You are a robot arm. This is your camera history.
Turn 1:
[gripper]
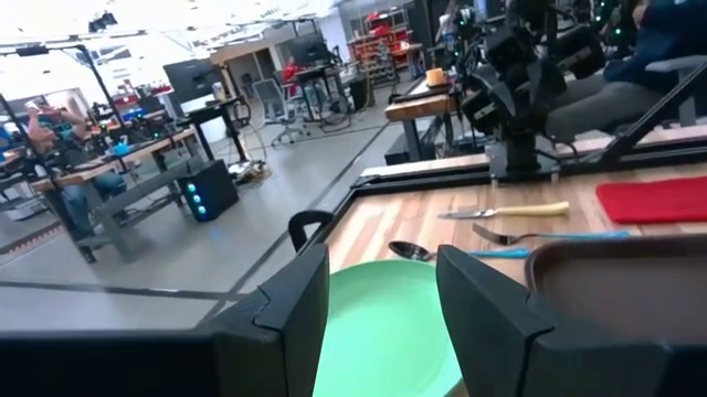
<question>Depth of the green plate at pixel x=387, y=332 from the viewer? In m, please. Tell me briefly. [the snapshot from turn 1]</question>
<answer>About 0.438 m.</answer>
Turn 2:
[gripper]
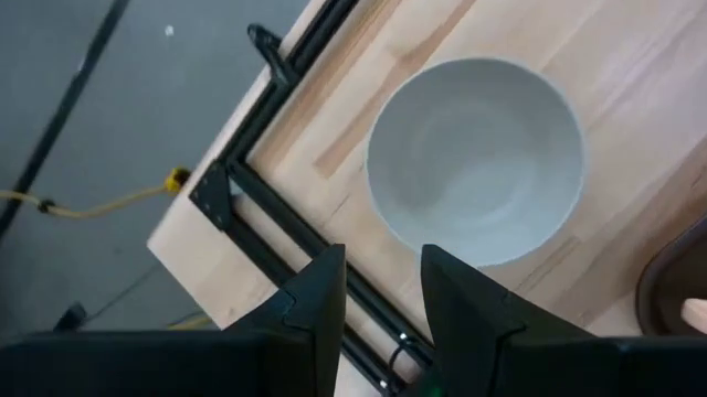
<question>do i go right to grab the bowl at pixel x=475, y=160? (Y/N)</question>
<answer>Y</answer>
